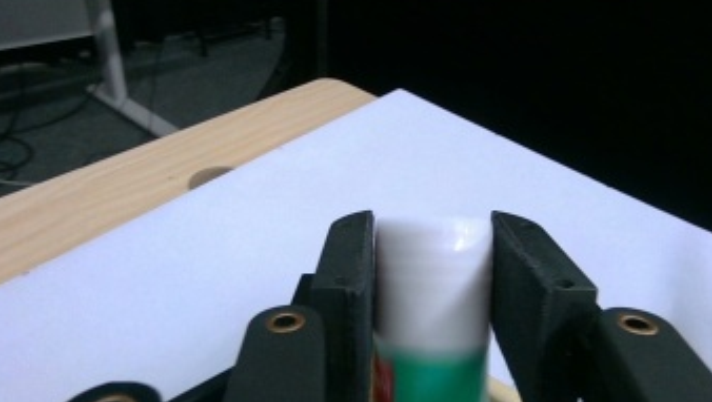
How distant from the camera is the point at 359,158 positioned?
40.4 centimetres

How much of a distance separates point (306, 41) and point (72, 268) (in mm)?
1240

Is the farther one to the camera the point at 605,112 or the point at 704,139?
the point at 605,112

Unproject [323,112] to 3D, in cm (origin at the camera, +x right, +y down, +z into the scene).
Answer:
(-3.4, -9.4, 50.1)

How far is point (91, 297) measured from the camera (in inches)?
10.09

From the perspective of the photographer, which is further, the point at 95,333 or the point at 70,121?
the point at 70,121

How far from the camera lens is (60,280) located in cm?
26.3

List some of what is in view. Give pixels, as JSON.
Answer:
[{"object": "green-and-white tube", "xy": [432, 327]}]

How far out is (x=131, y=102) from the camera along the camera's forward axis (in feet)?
5.420

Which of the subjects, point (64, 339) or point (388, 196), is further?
point (388, 196)

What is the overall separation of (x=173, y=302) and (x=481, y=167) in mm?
287

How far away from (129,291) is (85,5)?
5.134 ft

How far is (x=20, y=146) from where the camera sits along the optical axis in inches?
56.50

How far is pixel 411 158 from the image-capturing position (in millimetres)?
417

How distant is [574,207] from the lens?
1.297 ft

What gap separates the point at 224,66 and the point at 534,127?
4.732 feet

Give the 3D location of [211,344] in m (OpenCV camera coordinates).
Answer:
(-0.076, 0.076, 0.245)

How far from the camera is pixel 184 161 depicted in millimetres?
399
